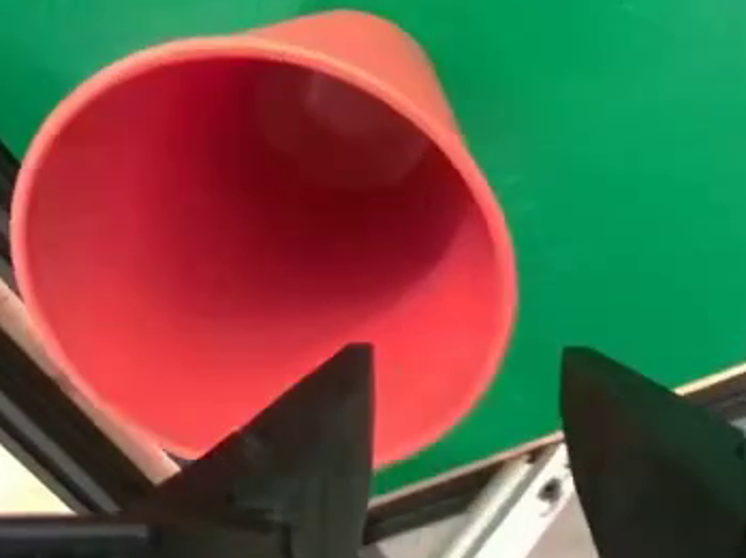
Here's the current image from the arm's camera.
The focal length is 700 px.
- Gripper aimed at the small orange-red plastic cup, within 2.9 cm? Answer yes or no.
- no
